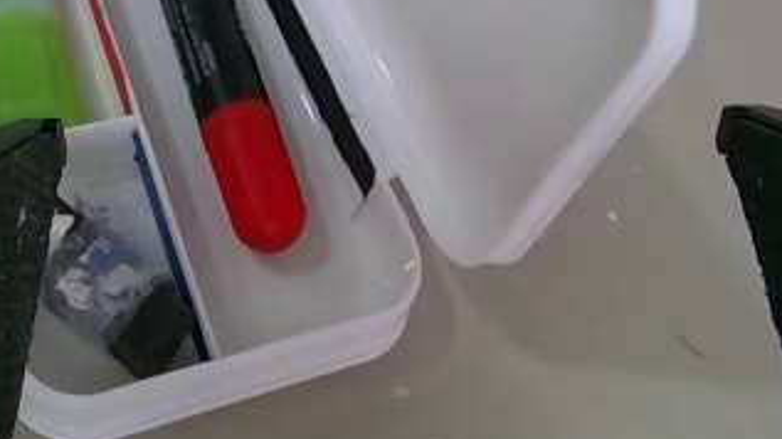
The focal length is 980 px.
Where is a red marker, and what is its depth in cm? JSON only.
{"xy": [203, 33], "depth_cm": 24.7}
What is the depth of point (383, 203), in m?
0.229
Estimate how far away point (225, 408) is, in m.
0.199
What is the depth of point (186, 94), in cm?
25.3
